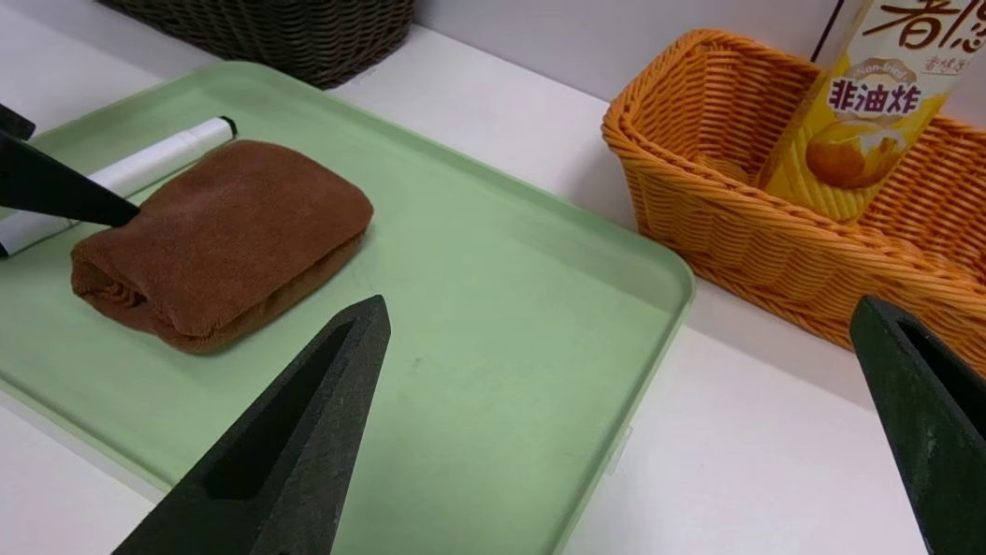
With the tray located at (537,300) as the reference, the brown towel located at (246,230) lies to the left in the picture.
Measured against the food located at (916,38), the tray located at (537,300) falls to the left in the image.
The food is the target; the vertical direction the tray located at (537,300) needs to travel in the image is up.
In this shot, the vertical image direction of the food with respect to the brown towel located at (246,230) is up.
